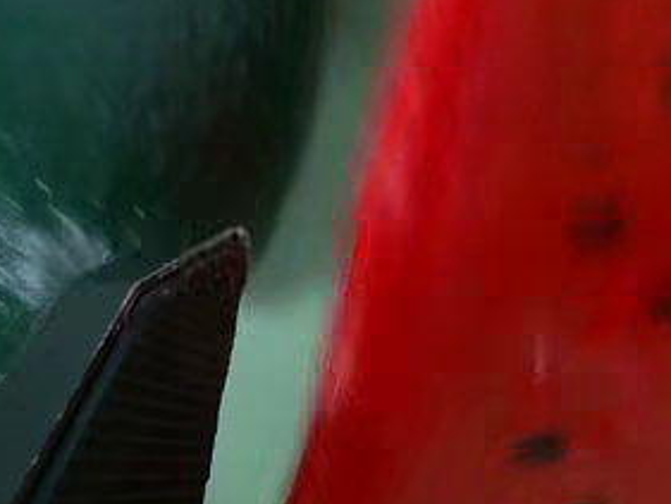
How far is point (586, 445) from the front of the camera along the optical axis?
84mm

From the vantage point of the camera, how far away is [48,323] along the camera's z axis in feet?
0.253

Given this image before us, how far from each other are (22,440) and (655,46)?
5.8 cm

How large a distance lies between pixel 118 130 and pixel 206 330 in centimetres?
5.1

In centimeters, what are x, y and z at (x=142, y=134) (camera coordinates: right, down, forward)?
(-2.6, -1.6, 13.1)

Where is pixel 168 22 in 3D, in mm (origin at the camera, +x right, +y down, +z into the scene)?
(-23, -32, 133)

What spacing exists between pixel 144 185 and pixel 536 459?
71mm

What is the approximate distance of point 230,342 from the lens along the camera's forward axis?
0.094 meters

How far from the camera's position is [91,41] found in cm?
13.4

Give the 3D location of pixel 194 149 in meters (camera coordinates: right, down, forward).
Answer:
(-0.019, -0.014, 0.133)

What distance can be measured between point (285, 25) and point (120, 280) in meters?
0.069

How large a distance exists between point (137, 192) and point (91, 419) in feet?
0.211

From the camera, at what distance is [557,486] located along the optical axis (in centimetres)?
8.4

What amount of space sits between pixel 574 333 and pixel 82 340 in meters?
0.040

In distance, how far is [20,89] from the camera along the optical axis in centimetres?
13.5

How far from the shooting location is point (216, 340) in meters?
0.091

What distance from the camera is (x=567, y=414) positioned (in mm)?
83

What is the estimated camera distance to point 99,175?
0.131 metres
